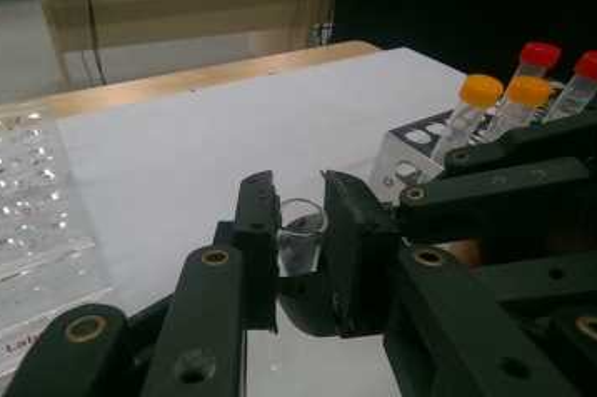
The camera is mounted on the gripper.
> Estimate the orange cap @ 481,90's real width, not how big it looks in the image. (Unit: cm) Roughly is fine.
2 centimeters
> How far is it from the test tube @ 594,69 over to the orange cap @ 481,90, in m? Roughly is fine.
0.09 meters
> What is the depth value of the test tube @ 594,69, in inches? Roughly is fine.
9 inches
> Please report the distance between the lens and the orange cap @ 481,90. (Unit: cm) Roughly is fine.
20 centimeters
